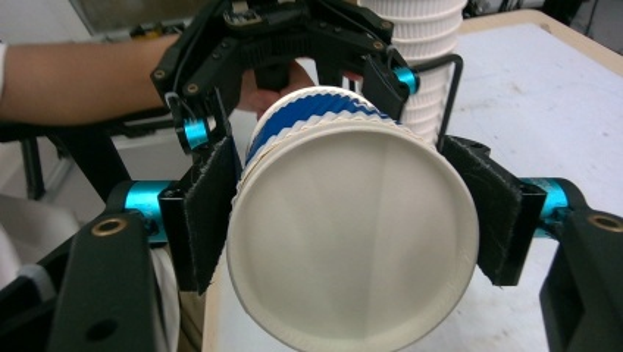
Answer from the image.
| camera distance difference pixel column 196, row 316 vs pixel column 385, row 204 (centimeters) | 25.5 |
| distance pixel column 52, row 236 to pixel column 443, row 122 (centimeters) | 40.6 |
| farther from lens, pixel column 193, row 214 or pixel column 52, row 236 | pixel column 52, row 236 |
| measured depth of pixel column 385, row 99 (centimeters) | 15.6 |
